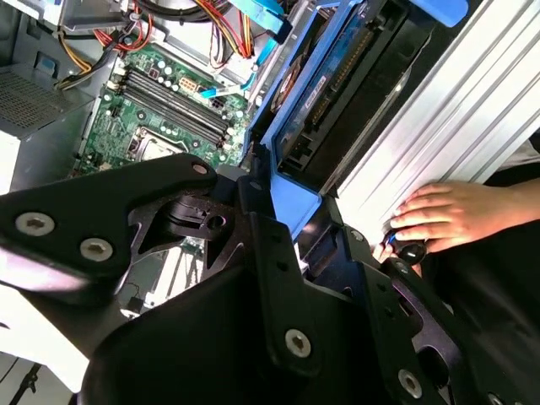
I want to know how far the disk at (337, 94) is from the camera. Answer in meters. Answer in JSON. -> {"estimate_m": 0.130}
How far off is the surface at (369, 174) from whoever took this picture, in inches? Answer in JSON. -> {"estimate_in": 18.9}
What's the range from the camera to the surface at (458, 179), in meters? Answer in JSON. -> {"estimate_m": 0.486}
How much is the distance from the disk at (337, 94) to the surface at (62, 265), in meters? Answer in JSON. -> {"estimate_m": 0.109}
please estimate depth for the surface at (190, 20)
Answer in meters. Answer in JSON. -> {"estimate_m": 0.331}
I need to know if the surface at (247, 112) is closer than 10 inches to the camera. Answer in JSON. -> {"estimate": false}
